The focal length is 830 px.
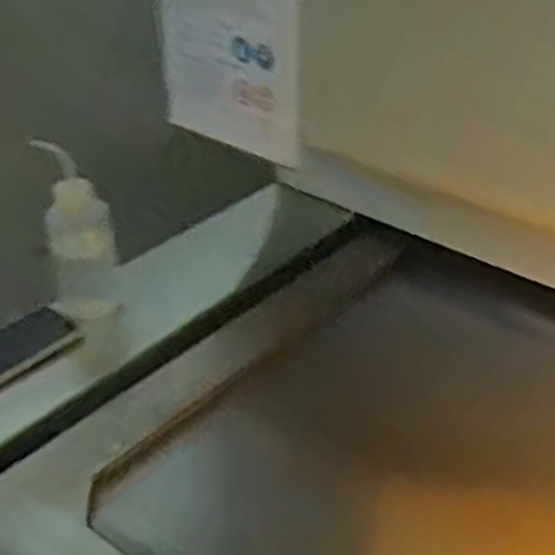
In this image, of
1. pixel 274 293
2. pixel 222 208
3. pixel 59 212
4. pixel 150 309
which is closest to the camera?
pixel 59 212

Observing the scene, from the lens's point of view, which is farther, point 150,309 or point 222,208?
point 222,208

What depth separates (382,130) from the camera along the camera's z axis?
93.6cm

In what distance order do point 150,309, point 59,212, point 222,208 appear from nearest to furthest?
point 59,212
point 150,309
point 222,208

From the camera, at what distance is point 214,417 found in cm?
97.7

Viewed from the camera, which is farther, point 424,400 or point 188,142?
point 188,142

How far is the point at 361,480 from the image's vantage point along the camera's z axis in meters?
1.04

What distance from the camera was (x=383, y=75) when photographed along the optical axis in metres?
0.91

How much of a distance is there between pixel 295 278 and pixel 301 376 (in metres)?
0.17

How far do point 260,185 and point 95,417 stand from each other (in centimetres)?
59.6

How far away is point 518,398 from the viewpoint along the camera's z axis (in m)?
1.04

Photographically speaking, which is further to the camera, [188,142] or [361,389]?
[188,142]

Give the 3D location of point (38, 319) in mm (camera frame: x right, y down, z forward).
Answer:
(-293, 52, 1032)

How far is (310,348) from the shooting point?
3.413ft

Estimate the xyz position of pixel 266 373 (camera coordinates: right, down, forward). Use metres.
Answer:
(-0.013, 0.118, 1.008)

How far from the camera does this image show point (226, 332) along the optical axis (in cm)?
108.1

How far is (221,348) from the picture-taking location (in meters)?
1.06

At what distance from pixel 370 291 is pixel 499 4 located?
1.503 ft

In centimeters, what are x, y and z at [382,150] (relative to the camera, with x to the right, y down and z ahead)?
(12.1, -14.6, 94.6)

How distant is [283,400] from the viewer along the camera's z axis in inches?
40.08

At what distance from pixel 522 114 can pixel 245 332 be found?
1.480 feet

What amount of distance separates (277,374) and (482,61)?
437mm

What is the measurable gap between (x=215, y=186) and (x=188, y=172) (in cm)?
5.2
